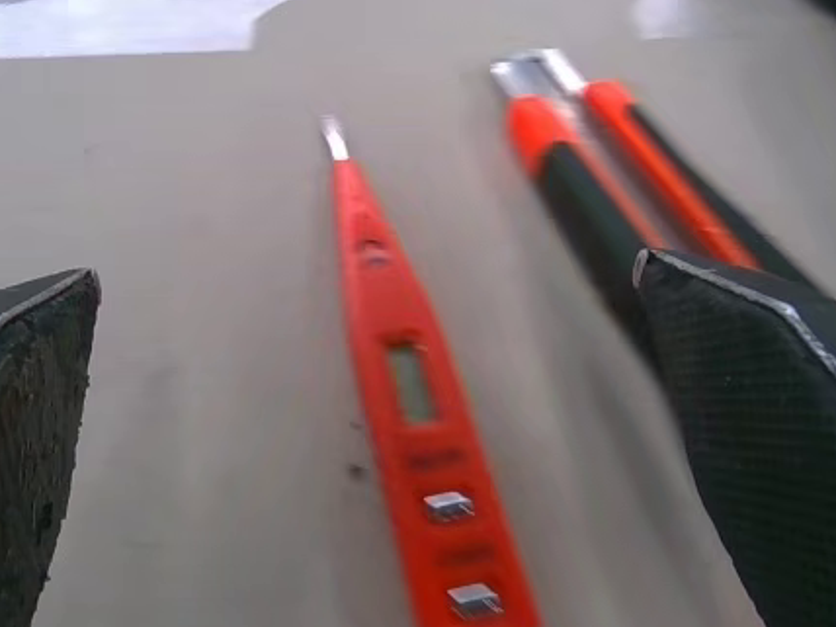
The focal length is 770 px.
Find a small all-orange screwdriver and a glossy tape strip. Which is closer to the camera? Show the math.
Small all-orange screwdriver: at (422, 405), depth ≈ 12.4 cm
Glossy tape strip: at (30, 6), depth ≈ 21.0 cm
Comparison: 12.4 < 21.0
Answer: small all-orange screwdriver
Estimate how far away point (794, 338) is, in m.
0.068
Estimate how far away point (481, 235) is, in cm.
15.2
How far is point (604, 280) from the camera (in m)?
0.142
